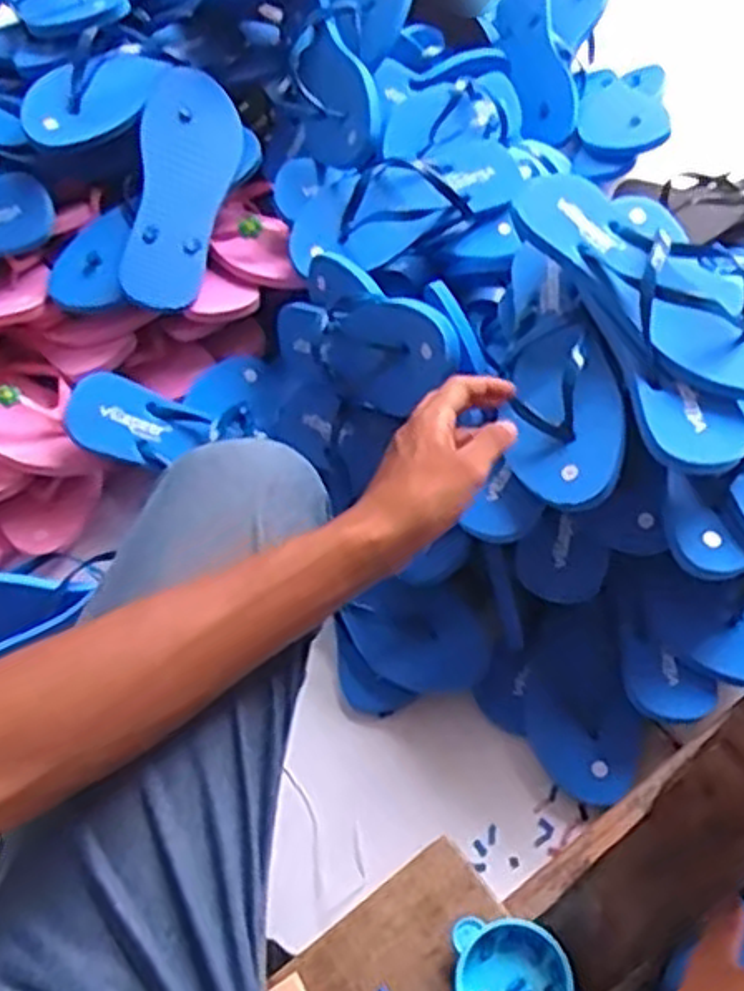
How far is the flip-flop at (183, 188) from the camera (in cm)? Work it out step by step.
Edge pixels: (201, 72), (159, 311)
Real size ≈ 22.8 cm
Apparent size = sqrt((201 - 159)^2 + (311 - 72)^2) = 243 px
Focal length ≈ 940 px
Distance from the camera = focal length * real size / apparent size = 940 * 22.8 / 243 = 88.2 cm
